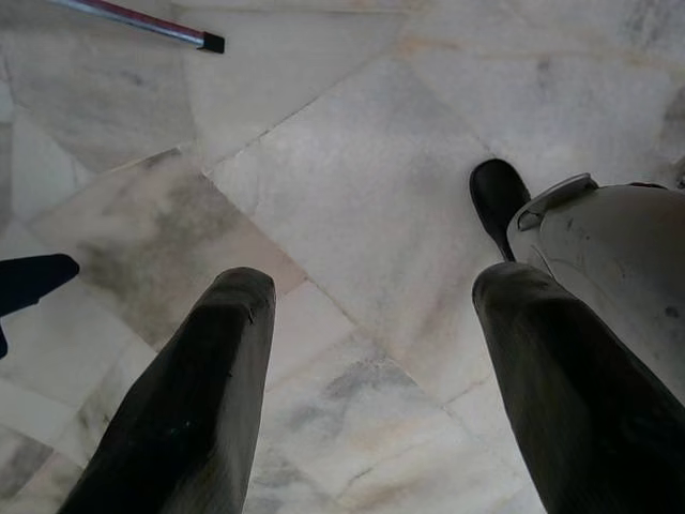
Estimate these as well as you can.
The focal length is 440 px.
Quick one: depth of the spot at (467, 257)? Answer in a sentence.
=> It's 63.6 centimeters away.
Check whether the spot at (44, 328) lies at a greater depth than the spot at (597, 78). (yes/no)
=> yes
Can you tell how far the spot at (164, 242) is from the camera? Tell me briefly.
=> 71.4 centimeters or so.
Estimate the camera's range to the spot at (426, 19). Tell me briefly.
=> Close to 57.7 centimeters.
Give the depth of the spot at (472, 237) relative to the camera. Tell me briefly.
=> Approximately 62.9 centimeters.
